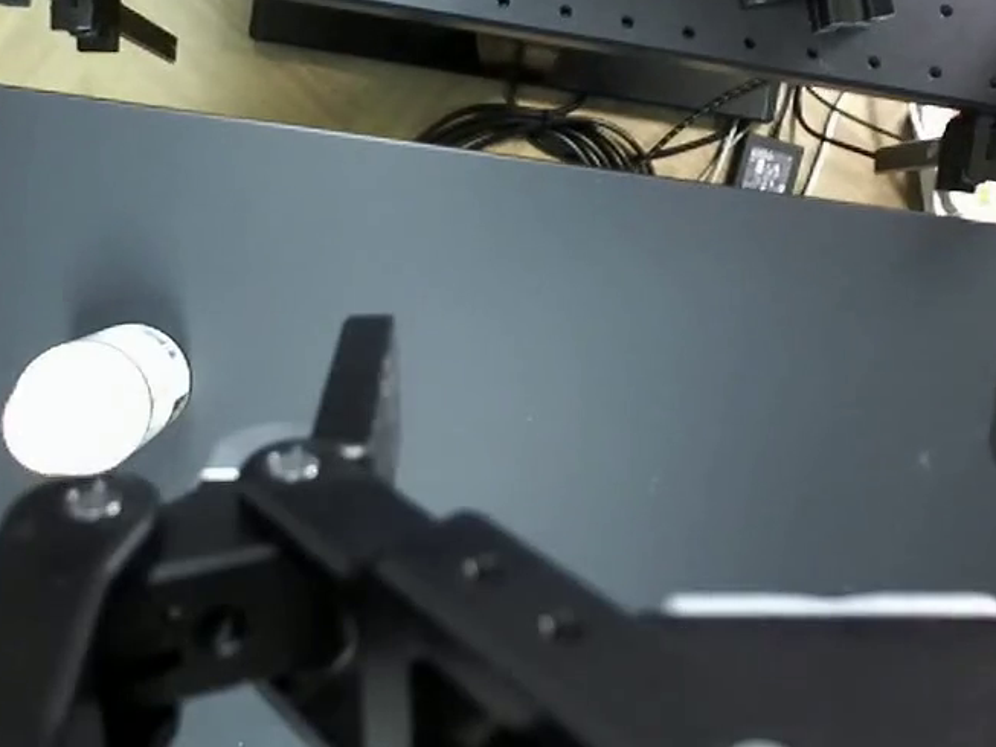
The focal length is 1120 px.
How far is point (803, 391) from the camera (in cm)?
55.0
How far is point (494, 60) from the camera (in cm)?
129.5
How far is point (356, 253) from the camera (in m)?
0.55
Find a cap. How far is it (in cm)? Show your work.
Position in the image: (80, 403)
Edge pixels: (3, 408), (151, 408)
Span in pixels = 151 - 3 = 148 px
Actual span ≈ 6.0 cm
Distance = focal length · actual span / span in pixels = 1120 · 6.0 / 148 = 45.4 cm
